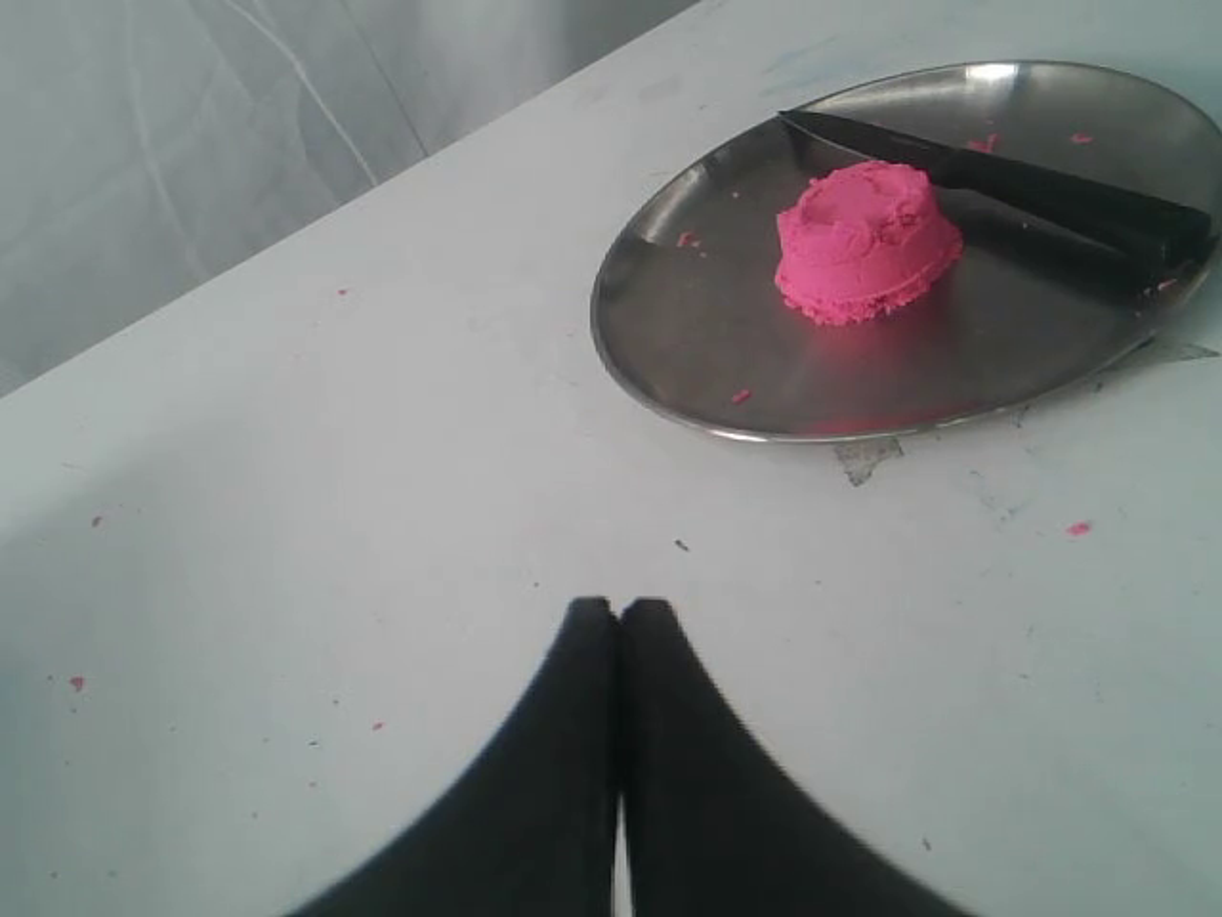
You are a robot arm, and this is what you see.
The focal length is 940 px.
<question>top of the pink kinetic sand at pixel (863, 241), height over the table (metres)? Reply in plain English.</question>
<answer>It reaches 0.047 meters.</answer>
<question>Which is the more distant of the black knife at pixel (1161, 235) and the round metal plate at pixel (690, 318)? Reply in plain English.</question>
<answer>The round metal plate is more distant.</answer>
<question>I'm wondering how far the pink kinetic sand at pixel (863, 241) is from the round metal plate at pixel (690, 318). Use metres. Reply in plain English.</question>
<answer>I get 0.084 meters.</answer>
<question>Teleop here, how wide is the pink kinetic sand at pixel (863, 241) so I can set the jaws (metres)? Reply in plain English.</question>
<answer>About 0.069 meters.</answer>
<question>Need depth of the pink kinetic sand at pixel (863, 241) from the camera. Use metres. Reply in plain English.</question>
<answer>0.364 meters from the camera.</answer>
